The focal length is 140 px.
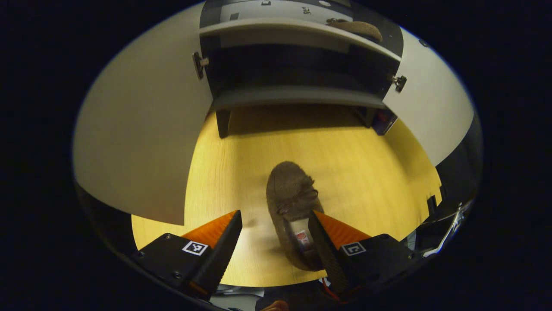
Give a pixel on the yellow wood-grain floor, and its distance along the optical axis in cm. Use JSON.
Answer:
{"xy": [367, 159], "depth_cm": 31.2}

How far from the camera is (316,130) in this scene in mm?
370

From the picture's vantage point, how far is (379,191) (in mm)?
253

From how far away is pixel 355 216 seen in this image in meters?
0.226

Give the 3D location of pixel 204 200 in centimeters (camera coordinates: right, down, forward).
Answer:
(-14.7, 9.8, 24.4)

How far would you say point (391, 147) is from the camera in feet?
1.166

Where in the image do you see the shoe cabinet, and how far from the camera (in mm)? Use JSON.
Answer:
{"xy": [298, 94], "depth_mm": 275}

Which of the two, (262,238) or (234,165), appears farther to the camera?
(234,165)

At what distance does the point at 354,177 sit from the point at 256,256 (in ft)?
0.925

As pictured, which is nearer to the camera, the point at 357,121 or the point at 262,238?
the point at 262,238

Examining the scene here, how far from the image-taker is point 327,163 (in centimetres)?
30.4

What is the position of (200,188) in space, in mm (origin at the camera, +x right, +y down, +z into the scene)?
(-161, 75, 257)

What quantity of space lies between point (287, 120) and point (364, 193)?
0.990 ft

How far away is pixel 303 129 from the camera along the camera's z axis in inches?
14.57

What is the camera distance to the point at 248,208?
0.245 metres

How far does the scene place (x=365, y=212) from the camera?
227mm

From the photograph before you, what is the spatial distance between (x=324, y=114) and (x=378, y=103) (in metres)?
0.189

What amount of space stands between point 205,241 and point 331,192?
0.819 feet

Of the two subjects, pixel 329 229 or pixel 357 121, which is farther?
pixel 357 121
